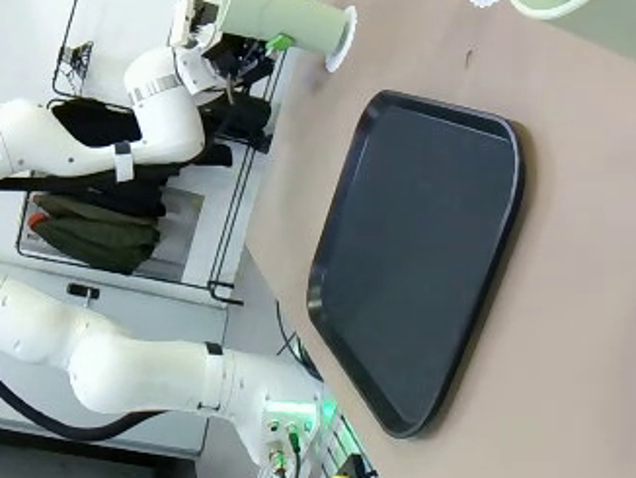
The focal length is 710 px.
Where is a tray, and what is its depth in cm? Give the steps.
Position in the image: (420, 258)
Endpoints: (364, 398), (458, 109)
Size in pixels = sqrt((458 - 364)^2 + (398 - 109)^2) = 304 px
True size: about 26.5 cm
Distance = focal length * true size / size in pixels = 710 * 26.5 / 304 = 61.9 cm
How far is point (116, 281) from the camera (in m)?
4.424
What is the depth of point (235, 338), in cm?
446.3
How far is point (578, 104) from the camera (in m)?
0.428
